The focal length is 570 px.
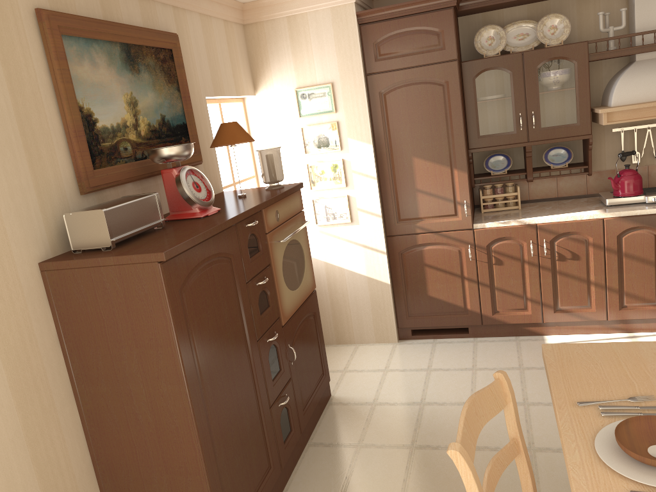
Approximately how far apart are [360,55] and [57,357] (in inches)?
104

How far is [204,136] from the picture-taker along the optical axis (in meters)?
3.22

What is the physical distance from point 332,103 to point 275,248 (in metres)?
1.46

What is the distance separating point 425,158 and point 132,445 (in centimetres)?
259

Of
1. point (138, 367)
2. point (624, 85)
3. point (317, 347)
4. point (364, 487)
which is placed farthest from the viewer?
point (624, 85)

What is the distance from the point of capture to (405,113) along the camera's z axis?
3794 mm

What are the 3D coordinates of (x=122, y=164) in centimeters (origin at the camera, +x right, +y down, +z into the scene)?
(-88, -35, 244)

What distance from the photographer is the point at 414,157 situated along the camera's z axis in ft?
12.6

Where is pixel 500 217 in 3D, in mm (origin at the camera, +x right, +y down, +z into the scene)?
(1202, -198, 3954)

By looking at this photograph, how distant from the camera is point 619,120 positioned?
143 inches

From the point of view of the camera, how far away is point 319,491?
267 centimetres

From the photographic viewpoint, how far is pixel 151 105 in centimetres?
270

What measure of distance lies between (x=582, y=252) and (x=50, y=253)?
3.15 meters

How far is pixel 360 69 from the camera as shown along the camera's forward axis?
3.76 m

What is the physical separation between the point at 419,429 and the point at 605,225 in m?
1.81

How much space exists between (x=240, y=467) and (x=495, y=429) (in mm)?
1384

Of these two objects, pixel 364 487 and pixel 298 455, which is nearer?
pixel 364 487

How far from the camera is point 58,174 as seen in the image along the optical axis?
212 cm

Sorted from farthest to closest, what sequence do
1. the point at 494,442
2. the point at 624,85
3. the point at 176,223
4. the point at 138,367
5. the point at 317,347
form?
1. the point at 624,85
2. the point at 317,347
3. the point at 494,442
4. the point at 176,223
5. the point at 138,367

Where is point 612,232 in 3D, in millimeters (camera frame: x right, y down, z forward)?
(1824, -88, 3646)

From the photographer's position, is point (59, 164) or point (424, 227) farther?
point (424, 227)

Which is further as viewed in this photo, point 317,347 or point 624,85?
point 624,85

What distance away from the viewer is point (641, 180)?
3.72 meters
